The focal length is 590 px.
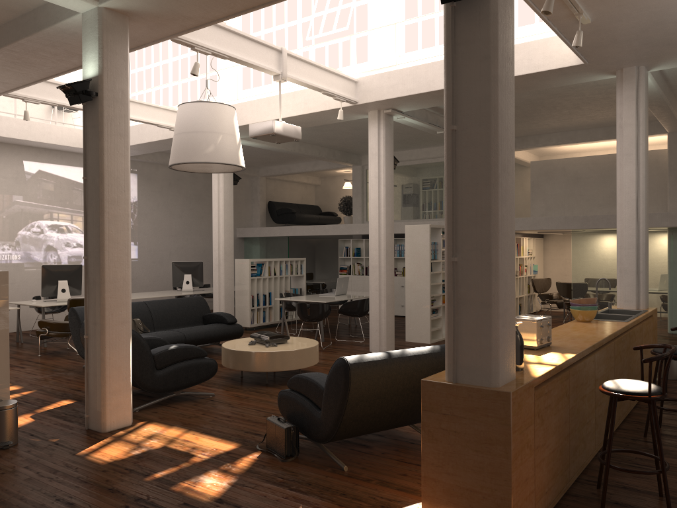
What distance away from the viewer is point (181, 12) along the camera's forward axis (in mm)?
7032

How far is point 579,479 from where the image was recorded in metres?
5.42

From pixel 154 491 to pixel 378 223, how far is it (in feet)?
25.4

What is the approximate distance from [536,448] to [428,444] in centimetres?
83

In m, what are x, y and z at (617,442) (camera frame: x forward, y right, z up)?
(6.47, 3.07, -2.07)

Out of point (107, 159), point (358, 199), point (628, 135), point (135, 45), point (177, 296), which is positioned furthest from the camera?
point (358, 199)

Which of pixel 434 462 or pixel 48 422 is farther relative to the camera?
pixel 48 422

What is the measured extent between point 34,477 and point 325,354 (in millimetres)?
6920

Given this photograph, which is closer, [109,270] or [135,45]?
[109,270]

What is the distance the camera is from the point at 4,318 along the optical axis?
6.79m

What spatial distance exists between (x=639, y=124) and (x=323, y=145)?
403 inches

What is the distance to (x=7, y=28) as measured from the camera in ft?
26.7

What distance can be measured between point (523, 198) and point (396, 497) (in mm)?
17229

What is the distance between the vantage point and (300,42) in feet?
45.3

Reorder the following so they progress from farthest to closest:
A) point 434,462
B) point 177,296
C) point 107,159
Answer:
point 177,296, point 107,159, point 434,462

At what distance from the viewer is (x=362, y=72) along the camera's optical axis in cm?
1148

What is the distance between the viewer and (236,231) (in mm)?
22211

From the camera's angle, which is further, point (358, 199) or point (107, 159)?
point (358, 199)

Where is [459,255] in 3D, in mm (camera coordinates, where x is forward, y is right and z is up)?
(4227, 870, -12)

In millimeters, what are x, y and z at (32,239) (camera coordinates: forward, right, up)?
(16011, -8350, 388)

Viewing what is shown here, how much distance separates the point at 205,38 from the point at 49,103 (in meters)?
4.73

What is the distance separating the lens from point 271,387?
9.15 metres

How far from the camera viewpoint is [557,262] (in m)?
20.0
